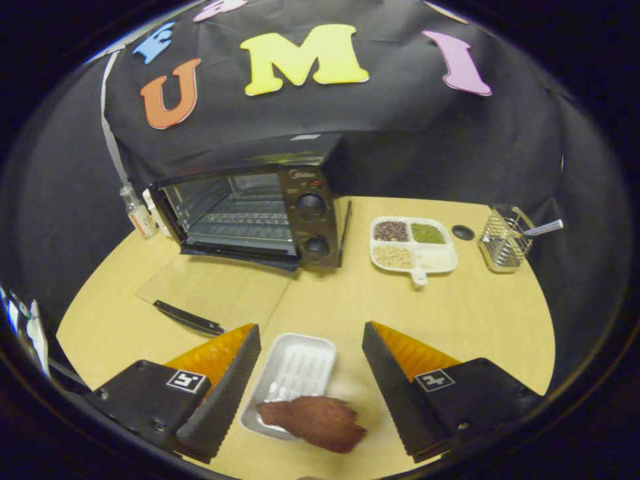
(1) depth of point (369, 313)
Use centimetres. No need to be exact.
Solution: 28
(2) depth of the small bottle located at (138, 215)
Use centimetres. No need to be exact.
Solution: 45
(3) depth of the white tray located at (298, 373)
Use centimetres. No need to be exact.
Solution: 20
